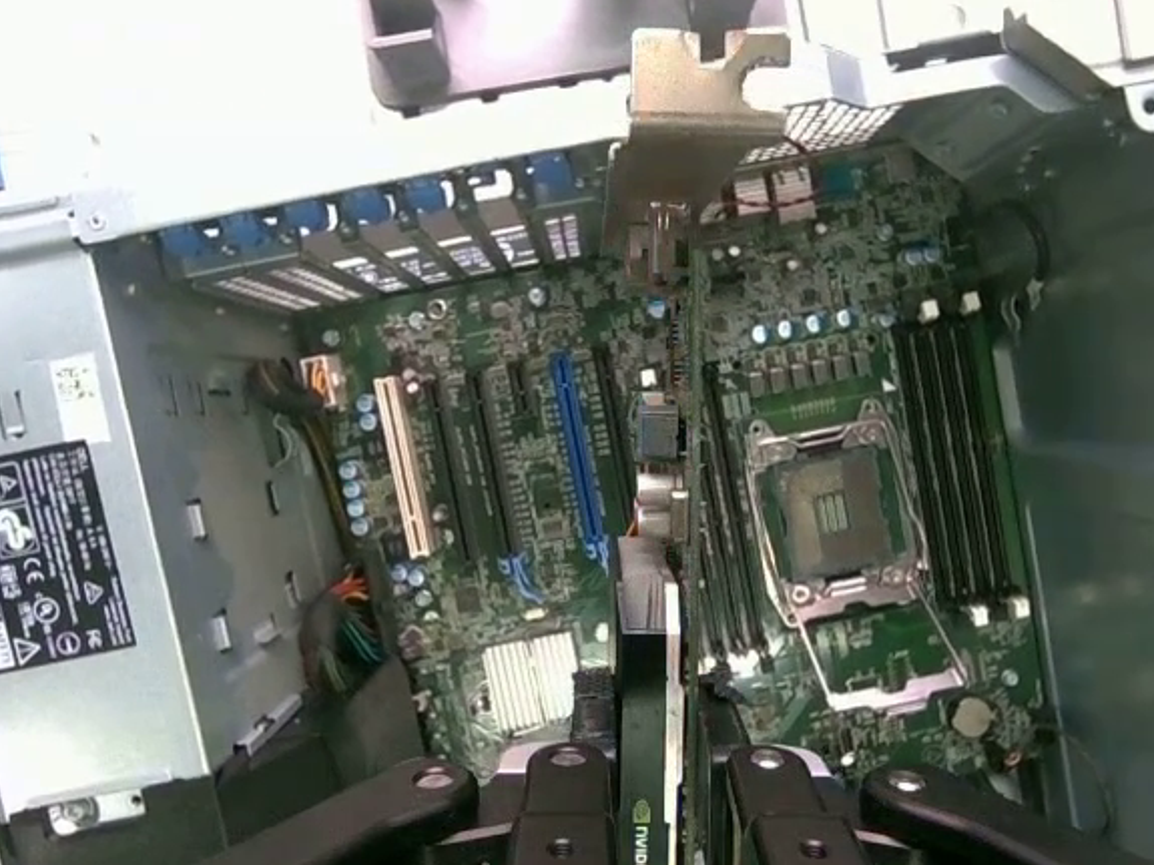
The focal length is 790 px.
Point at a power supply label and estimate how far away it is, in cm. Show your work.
Position in the image: (47, 558)
Opposite edges: (12, 457), (57, 661)
Size in the image = sqrt((57 - 12)^2 + (661 - 457)^2) = 209 px
True size ≈ 6.3 cm
Distance = focal length * true size / size in the image = 790 * 6.3 / 209 = 23.8 cm
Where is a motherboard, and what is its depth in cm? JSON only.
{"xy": [508, 460], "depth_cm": 38.3}
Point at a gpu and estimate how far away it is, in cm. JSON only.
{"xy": [651, 733], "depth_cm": 12.8}
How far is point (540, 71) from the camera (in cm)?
39.0
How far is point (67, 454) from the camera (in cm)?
23.5
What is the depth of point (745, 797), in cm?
9.8
